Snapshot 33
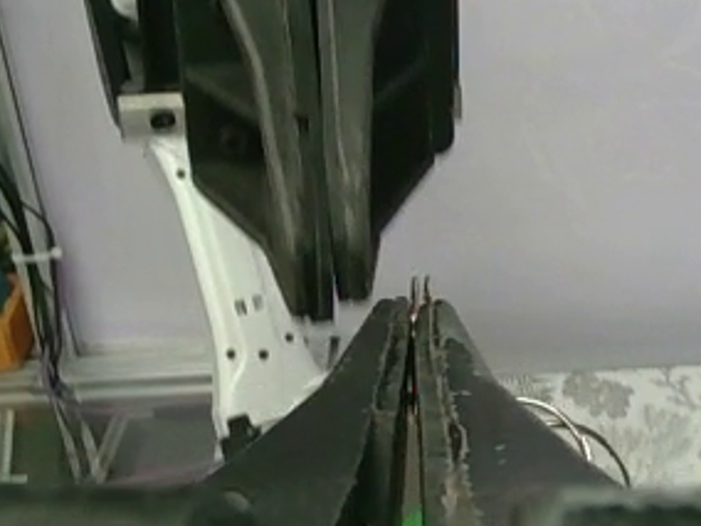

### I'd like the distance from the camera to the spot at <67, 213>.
0.856 m.

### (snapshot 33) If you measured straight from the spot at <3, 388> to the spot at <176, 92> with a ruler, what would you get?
0.727 m.

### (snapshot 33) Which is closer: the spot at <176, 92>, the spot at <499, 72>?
The spot at <176, 92>.

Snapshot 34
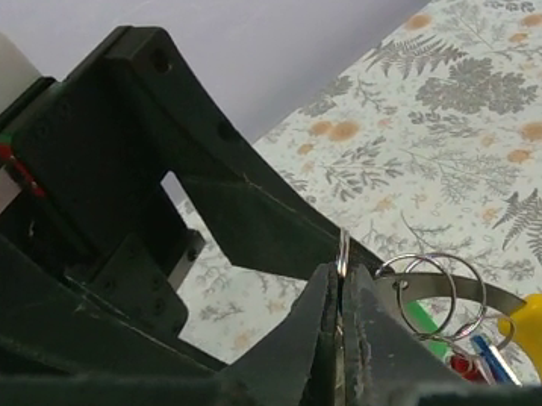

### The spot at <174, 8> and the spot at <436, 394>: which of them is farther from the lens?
The spot at <174, 8>.

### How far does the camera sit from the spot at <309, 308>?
0.111 m.

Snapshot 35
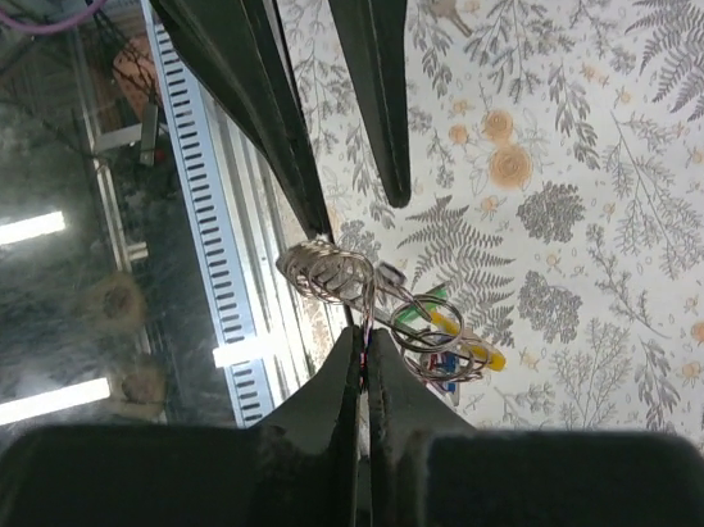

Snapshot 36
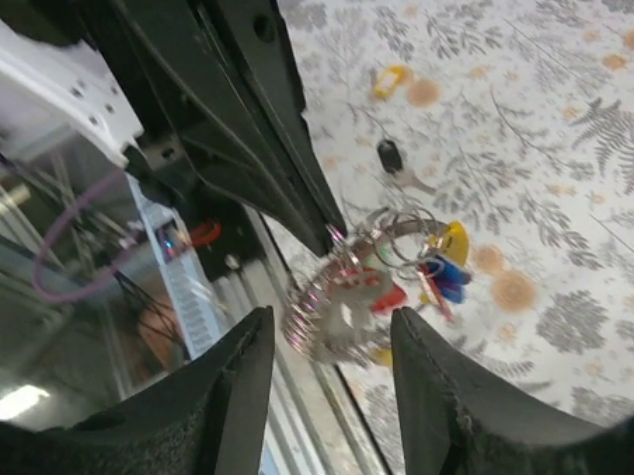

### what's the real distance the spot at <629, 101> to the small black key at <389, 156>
0.258 m.

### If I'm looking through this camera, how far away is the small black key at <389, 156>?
0.610 m.

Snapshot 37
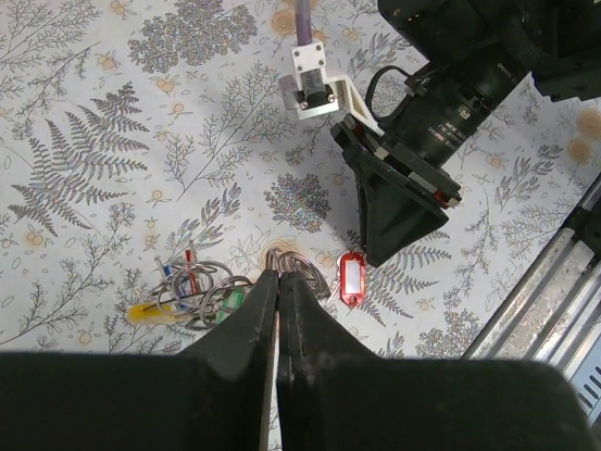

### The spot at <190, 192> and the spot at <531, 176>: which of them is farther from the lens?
The spot at <531, 176>.

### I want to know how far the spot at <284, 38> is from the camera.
0.436 m.

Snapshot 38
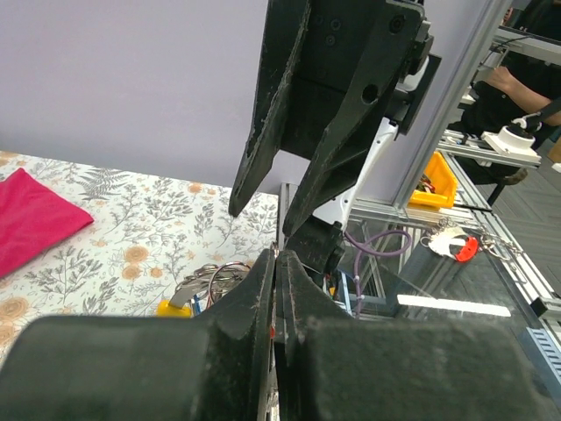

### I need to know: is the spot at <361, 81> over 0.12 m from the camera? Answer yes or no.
Yes.

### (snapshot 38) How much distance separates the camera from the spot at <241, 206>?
0.178 m.

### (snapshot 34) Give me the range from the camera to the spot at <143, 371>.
0.162 m.

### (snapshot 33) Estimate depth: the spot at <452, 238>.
0.856 m.

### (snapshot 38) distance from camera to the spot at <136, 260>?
0.578 m.

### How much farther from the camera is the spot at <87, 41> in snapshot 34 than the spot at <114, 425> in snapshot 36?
0.668 m.

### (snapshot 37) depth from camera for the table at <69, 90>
0.383 m.

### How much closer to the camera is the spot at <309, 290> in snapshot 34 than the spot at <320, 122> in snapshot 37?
0.298 m.

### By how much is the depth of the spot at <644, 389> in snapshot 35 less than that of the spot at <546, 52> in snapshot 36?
0.160 m.

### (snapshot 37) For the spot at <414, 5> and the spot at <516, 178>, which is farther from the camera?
The spot at <516, 178>.

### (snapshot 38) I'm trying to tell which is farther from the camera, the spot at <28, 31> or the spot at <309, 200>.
The spot at <28, 31>.

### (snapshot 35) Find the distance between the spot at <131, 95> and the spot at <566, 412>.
0.528 m.

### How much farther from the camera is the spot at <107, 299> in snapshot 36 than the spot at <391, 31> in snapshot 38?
0.487 m.

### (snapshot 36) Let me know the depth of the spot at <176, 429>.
0.070 m.

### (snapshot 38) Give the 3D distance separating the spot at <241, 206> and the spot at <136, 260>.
0.468 m.

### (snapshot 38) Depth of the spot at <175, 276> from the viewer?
0.567 m.

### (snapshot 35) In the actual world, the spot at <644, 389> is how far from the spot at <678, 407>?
0.036 m.

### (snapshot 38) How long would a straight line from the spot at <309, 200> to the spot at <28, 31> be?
0.769 m.

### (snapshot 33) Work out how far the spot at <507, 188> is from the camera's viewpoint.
0.825 m.

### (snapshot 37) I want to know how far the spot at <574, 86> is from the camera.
0.258 m.

